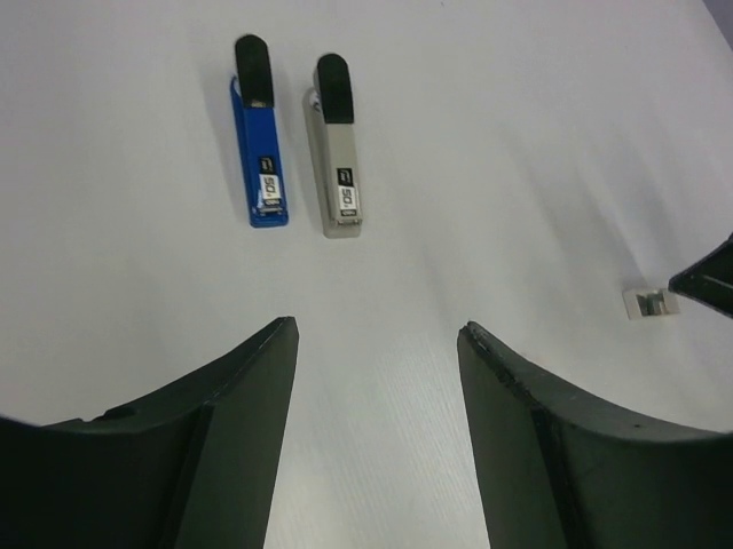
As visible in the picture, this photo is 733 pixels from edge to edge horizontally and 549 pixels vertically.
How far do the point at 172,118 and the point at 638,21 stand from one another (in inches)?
24.05

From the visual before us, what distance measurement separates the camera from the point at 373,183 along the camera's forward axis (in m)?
0.416

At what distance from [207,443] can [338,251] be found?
31.7cm

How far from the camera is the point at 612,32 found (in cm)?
57.6

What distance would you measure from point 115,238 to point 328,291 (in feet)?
0.557

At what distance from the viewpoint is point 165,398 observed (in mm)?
83

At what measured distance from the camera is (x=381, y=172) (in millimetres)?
422

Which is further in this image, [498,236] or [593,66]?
[593,66]

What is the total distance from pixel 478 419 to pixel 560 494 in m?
0.055

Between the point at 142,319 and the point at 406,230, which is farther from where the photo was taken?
the point at 406,230

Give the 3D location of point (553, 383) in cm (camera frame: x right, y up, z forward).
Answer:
(3.7, -2.2, 9.2)

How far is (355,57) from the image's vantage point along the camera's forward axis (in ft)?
1.490

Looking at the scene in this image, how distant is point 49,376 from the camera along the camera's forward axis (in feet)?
1.000

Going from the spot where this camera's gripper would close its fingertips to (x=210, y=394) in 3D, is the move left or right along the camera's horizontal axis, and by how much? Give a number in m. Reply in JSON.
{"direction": "left", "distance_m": 0.032}

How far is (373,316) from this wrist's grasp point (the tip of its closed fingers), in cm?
22.9

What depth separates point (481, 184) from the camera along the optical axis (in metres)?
0.447

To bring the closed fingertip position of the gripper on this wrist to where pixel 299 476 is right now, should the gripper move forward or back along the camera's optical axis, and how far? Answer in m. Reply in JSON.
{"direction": "forward", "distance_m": 0.177}

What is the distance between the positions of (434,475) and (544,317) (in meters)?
0.178

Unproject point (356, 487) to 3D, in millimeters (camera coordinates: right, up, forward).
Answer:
(-12, -160, 334)

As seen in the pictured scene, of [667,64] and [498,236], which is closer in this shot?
[498,236]

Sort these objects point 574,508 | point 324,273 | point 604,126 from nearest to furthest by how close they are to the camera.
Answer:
point 574,508, point 324,273, point 604,126

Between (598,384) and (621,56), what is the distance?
0.425 meters

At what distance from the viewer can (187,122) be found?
15.20 inches

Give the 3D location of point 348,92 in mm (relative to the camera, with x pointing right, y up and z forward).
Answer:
(-20, 153, 372)

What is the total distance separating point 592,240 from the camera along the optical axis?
463mm

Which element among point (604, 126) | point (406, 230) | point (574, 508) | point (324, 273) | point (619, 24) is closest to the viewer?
point (574, 508)

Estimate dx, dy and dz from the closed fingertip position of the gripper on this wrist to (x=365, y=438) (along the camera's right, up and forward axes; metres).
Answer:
(-0.006, -0.108, 0.197)
